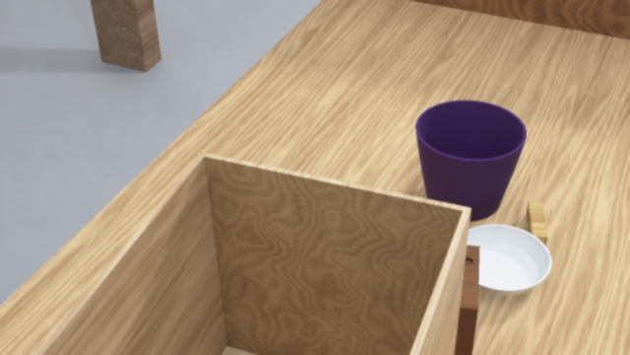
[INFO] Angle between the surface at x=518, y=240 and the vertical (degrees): 33°
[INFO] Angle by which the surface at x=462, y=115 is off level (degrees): 81°
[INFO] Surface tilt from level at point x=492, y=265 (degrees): 0°
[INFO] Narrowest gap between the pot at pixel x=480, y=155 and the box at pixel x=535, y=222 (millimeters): 25 mm
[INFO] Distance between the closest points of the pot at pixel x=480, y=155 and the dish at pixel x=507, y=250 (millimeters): 26 mm
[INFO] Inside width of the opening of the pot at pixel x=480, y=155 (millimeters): 108 mm
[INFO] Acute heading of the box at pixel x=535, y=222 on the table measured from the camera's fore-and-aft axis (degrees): 8°
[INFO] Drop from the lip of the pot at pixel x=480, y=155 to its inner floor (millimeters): 88 mm
